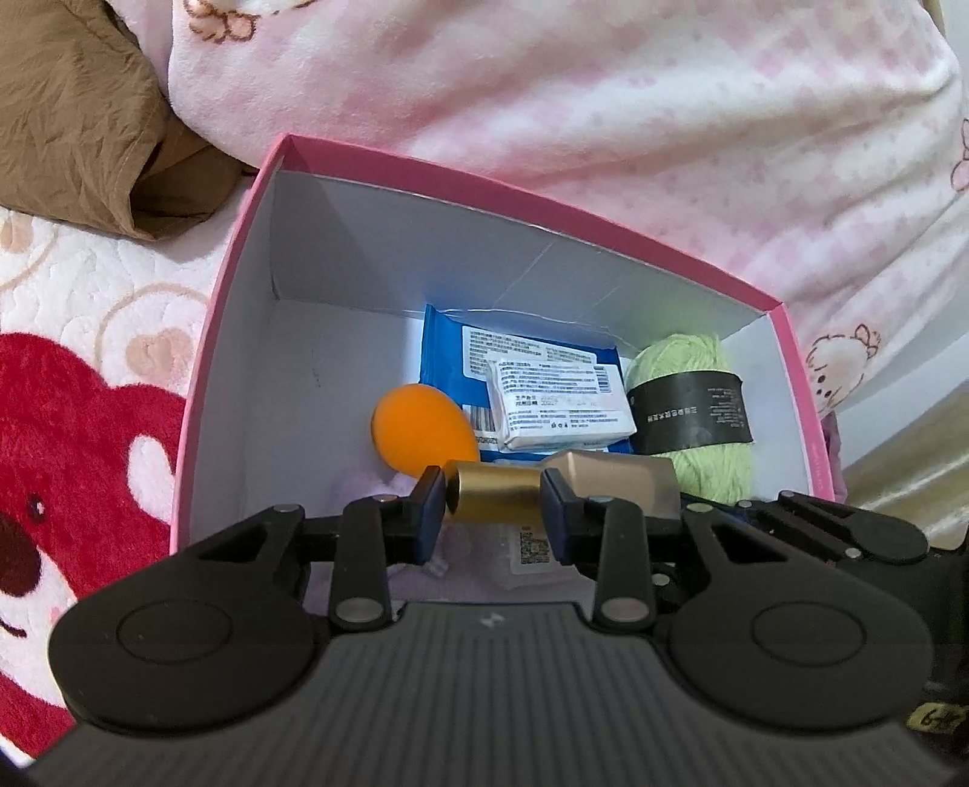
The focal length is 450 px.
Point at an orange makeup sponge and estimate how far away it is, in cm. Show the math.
Pixel: (418, 427)
Edge pixels: (374, 441), (464, 416)
Span in pixels = sqrt((464 - 374)^2 + (441 - 416)^2) = 93 px
True span: about 4.0 cm
Distance from the camera = focal length * true span / span in pixels = 450 * 4.0 / 93 = 19.4 cm
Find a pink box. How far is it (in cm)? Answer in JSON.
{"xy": [348, 236], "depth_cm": 17.8}
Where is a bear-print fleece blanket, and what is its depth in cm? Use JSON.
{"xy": [788, 143], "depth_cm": 19.2}
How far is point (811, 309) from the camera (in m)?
0.266
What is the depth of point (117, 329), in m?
0.165
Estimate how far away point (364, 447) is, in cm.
20.6
